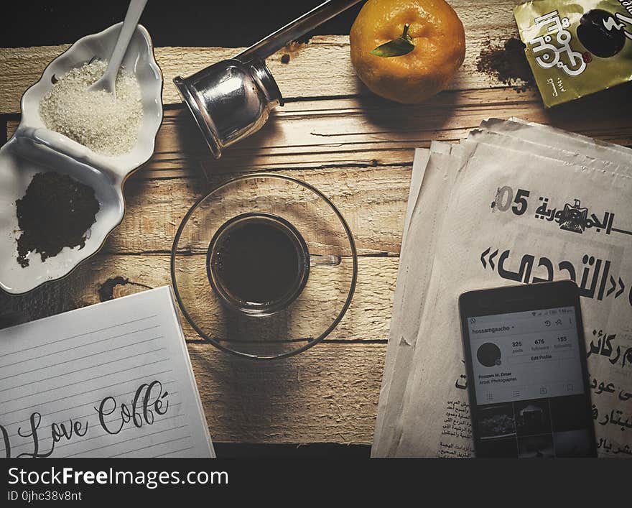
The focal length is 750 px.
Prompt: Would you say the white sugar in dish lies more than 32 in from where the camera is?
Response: no

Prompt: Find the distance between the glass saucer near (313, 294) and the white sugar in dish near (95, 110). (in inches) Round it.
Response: approx. 7 in

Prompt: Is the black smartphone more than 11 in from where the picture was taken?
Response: yes

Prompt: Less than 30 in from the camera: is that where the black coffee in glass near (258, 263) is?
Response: yes

